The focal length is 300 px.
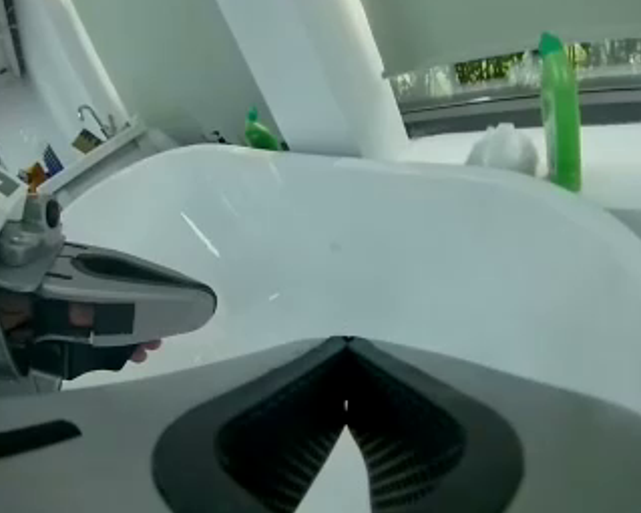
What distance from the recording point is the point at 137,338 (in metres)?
0.165

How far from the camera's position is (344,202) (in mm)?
575

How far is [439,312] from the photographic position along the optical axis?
0.556m

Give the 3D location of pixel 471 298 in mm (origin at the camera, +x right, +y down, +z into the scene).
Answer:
(248, 77, 477)

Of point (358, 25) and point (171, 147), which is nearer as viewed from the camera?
point (358, 25)

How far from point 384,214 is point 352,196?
0.236ft

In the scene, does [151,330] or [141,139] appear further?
[141,139]

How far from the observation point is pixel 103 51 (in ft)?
4.199

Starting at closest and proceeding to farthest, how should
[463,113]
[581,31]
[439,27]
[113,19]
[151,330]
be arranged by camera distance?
[151,330], [581,31], [439,27], [463,113], [113,19]

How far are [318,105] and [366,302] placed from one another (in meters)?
0.435

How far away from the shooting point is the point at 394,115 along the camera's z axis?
63.8 cm

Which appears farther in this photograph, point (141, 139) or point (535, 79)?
point (141, 139)

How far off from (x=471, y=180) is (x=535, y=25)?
0.304 metres

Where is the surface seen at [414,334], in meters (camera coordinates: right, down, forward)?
(0.192, 0.166, 0.616)

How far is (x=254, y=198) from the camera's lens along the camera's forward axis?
2.583 ft

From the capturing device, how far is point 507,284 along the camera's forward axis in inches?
14.89

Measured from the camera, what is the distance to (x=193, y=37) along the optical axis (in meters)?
0.793

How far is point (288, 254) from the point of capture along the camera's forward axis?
0.808m

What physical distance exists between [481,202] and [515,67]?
55.4 centimetres

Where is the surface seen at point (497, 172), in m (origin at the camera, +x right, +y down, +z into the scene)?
(0.230, -0.103, 0.345)

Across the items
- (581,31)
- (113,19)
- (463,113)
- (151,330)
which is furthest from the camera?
(113,19)

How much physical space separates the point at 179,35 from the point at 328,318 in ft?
3.383

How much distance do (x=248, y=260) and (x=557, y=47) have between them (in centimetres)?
87.4
